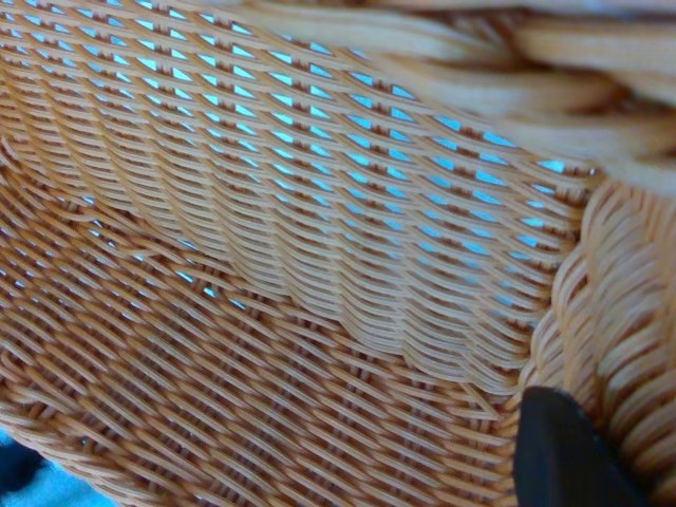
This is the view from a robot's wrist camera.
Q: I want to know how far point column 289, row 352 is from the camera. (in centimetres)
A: 25
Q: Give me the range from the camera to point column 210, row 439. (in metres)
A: 0.22
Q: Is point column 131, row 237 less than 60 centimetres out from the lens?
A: Yes
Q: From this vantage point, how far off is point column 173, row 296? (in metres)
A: 0.26
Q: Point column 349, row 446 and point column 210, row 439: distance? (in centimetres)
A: 5
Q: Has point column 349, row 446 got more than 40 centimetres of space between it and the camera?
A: No
